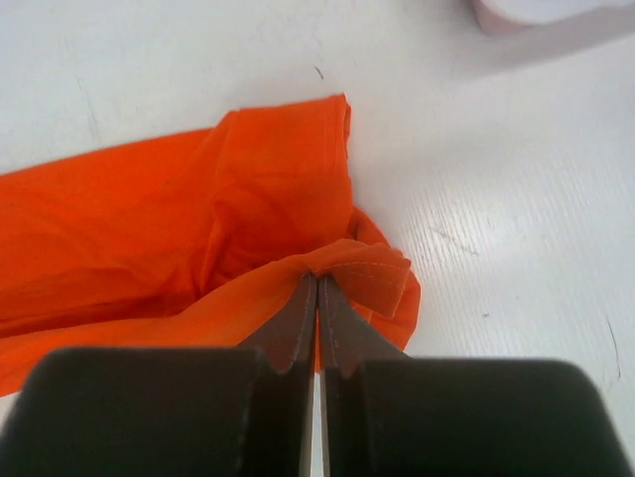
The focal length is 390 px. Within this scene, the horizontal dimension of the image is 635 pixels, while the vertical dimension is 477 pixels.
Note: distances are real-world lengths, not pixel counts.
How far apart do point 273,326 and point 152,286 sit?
284mm

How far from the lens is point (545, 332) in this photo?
11.77 inches

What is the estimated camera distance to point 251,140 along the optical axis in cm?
31.9

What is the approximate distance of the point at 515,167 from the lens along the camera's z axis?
0.301 metres

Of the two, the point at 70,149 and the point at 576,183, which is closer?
the point at 576,183

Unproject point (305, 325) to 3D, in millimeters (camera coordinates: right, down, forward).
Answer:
(-3, 21, 93)

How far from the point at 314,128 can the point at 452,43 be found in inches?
5.13

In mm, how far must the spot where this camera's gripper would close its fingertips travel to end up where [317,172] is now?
170

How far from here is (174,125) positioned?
345 mm

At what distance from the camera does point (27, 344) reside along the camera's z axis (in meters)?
0.346

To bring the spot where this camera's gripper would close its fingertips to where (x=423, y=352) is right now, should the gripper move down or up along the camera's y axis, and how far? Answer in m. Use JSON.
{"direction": "down", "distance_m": 0.076}

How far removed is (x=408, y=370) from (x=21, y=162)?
0.459m

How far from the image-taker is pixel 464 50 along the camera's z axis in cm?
30.6

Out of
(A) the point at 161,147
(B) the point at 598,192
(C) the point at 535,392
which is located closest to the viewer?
(C) the point at 535,392

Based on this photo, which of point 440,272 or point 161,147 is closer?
point 440,272

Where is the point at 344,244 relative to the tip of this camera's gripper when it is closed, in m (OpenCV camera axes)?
(0.013, -0.014, 0.012)

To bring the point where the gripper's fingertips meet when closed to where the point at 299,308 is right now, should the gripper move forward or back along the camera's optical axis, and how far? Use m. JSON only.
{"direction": "back", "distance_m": 0.044}

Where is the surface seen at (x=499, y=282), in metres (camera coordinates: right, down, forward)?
(0.145, 0.036, 0.304)

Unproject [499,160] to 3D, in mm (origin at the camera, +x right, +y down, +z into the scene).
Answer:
(144, -61, 303)

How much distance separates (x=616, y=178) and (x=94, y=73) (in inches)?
17.92

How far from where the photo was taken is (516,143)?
0.301 metres

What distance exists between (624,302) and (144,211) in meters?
0.402

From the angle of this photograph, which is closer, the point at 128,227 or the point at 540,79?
the point at 540,79

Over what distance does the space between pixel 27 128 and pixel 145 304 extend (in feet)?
0.694

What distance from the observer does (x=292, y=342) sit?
8.3 centimetres

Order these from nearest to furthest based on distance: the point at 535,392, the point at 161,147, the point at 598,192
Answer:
the point at 535,392
the point at 598,192
the point at 161,147

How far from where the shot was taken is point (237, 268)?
1.081 feet
